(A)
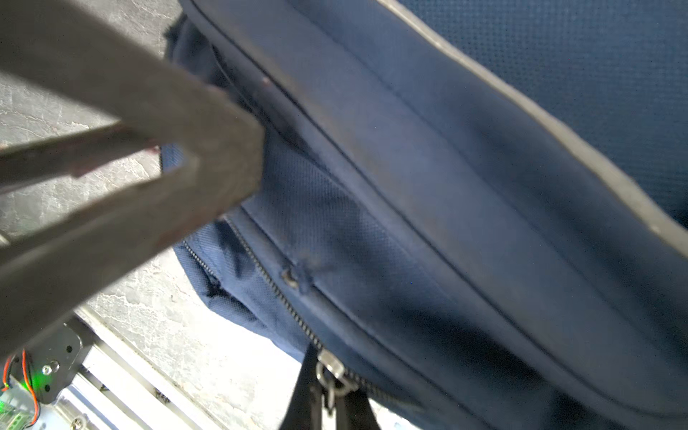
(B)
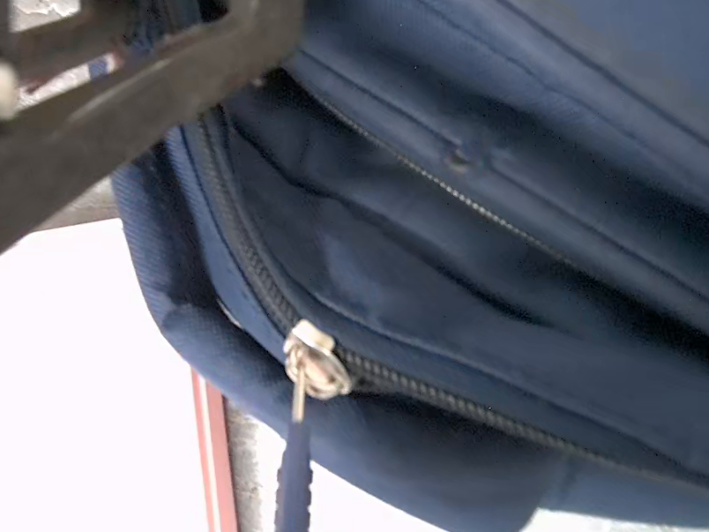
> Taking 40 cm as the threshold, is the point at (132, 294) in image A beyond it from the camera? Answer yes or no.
no
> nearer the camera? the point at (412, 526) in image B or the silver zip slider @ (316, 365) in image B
silver zip slider @ (316, 365) in image B
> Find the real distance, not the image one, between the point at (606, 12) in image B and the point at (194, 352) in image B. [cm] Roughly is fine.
12
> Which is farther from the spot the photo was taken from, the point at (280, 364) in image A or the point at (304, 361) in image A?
point at (280, 364) in image A
